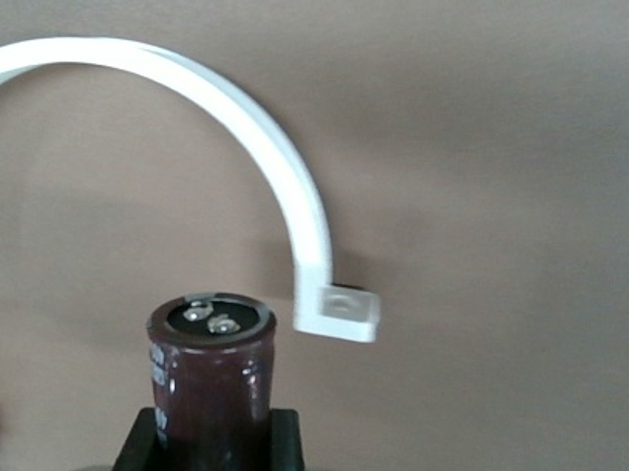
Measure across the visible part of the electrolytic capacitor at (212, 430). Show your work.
True span ≈ 2.7 cm
Edges: (156, 430), (271, 430)
Span in pixels = 271 - 156 = 115 px
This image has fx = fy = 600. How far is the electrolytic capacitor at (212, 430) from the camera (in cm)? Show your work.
Depth = focal length × true span / span in pixels = 600 × 2.7 / 115 = 14.1 cm
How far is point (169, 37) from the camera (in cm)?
19.8
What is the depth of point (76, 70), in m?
0.205
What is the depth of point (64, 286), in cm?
23.4
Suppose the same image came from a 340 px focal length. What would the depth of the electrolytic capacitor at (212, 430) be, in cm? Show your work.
Depth = focal length × true span / span in pixels = 340 × 2.7 / 115 = 8.0 cm
